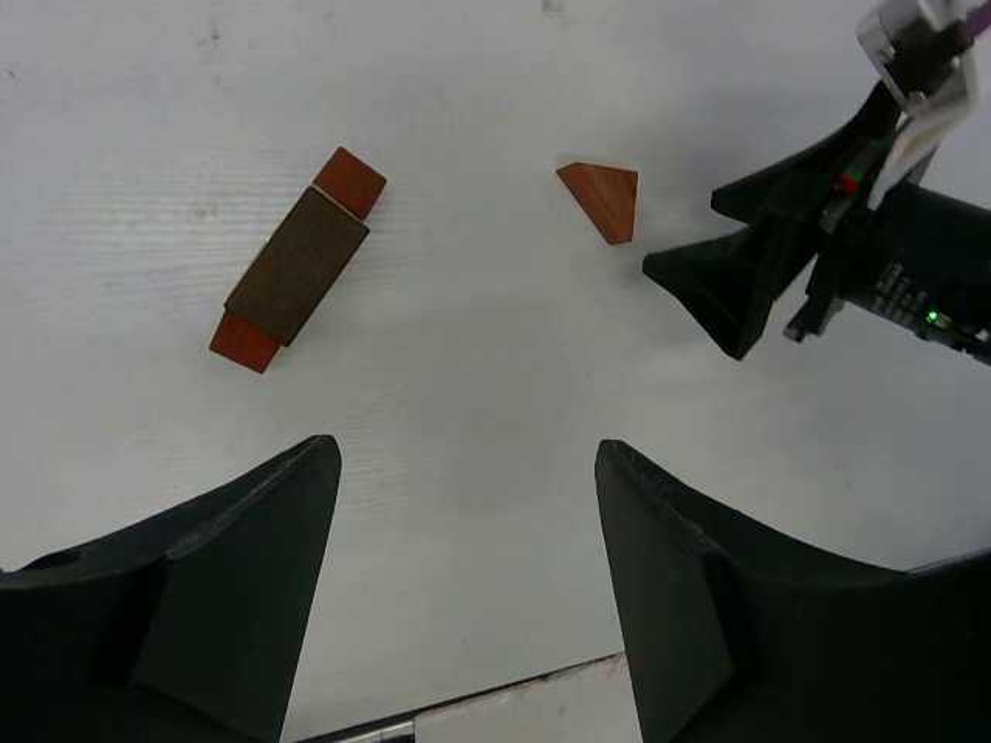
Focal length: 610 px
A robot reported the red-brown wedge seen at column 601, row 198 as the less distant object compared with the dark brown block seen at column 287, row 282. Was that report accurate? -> no
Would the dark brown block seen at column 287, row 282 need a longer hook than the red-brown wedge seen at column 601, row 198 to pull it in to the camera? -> no
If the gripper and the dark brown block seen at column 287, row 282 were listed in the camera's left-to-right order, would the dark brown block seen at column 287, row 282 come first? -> yes
